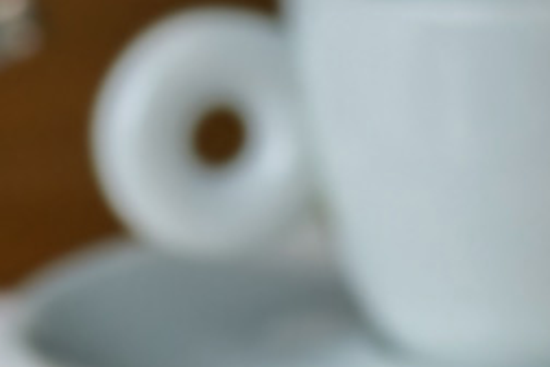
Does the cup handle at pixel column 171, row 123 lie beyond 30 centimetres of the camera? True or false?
true
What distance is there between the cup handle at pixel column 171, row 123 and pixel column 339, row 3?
The distance is about 4.2 centimetres.
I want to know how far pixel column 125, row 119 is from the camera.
Maybe 54.3 centimetres.
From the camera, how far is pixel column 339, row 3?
Somewhere near 51.1 centimetres.
